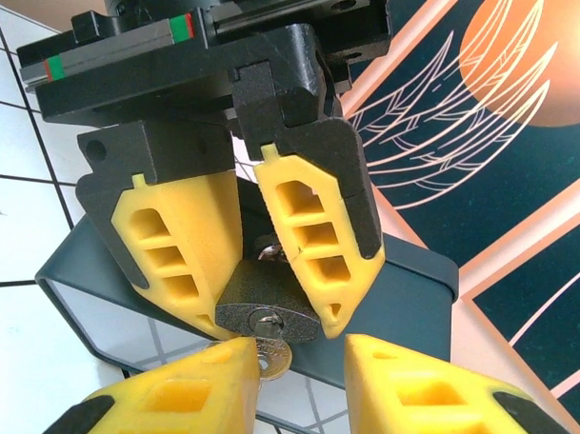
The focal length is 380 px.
Q: Is the point at <75, 112> nearer to the camera than the key at <272, 357>, or the other way round?
A: When the key at <272, 357> and the point at <75, 112> are compared by distance to the camera, the closer is the point at <75, 112>.
Q: Work out how far the padlock at <263, 309> is from the camera's viewpoint. Give it in millimeters.
A: The padlock at <263, 309> appears at a camera distance of 110 millimeters.
Q: Depth estimate for the point at <148, 128>, please. Give it in millimeters.
A: The distance between the camera and the point at <148, 128> comes out to 93 millimeters.
Q: Would you say the point at <225, 15> sits under 170 millimeters away from the camera? Yes or no?
A: yes
Q: Please verify whether the lens is less than 300 millimeters from the point at <489, 358>. Yes or no?
A: no
Q: What's the depth to the point at <418, 416>, in millimeters?
A: From the viewpoint of this photo, the point at <418, 416> is 57 millimeters away.
Q: Tell me the distance between the camera and the point at <243, 115>. Give it in millimeters.
A: Judging by eye, the point at <243, 115> is 84 millimeters from the camera.
Q: Please give distance of the key at <272, 357> from the padlock at <263, 309>. Give it in millimeters.
A: The straight-line distance between the key at <272, 357> and the padlock at <263, 309> is 21 millimeters.
